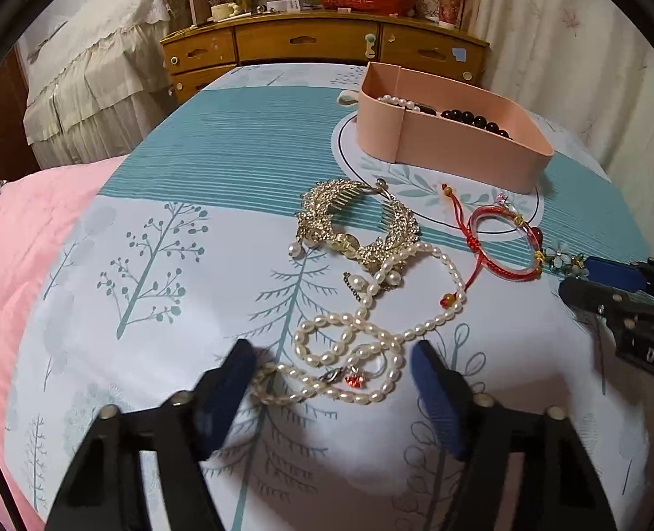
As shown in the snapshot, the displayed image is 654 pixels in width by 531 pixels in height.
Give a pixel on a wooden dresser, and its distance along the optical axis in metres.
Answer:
[322, 45], 0.679 metres

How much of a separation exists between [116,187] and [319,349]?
9.67 inches

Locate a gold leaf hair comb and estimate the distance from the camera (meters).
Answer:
[358, 228], 0.163 meters

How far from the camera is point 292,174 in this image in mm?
193

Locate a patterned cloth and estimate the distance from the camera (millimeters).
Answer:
(162, 259), 153 millimeters

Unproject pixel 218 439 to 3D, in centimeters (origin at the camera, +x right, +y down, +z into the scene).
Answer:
(-3.4, 5.4, 6.7)

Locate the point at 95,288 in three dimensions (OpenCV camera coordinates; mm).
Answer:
(-163, 14, 140)

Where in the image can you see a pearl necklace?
(367, 324)

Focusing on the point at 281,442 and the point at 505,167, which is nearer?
the point at 281,442

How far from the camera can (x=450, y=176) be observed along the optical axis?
19.4 centimetres

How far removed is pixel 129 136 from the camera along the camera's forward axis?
3.088 feet

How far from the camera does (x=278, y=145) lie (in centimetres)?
21.6

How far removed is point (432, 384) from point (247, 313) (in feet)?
0.305

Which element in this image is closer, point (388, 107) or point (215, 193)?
point (388, 107)

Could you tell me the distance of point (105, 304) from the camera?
13.4 centimetres

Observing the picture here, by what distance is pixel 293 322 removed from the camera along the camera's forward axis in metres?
0.131

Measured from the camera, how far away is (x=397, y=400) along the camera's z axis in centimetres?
10.9

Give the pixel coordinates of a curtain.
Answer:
(589,63)

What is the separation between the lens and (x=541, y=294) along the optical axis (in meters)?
0.136

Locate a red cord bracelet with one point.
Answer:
[504, 245]

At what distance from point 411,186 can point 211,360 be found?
169 mm

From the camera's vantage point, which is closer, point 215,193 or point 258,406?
point 258,406

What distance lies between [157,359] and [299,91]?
32.1 cm
